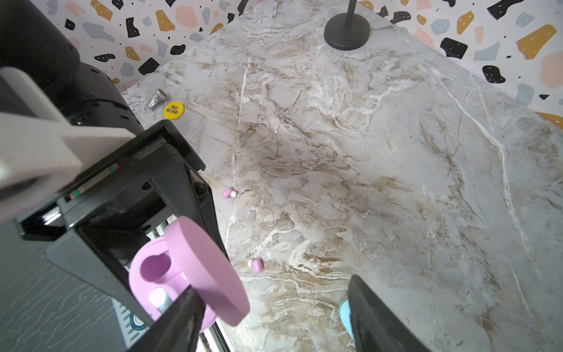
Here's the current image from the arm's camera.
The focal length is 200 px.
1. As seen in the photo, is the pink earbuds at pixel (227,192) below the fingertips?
no
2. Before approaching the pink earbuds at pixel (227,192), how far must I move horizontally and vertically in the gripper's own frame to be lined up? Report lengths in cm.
10.1 cm left; 11.5 cm down
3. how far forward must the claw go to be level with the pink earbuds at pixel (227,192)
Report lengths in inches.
10.6 in
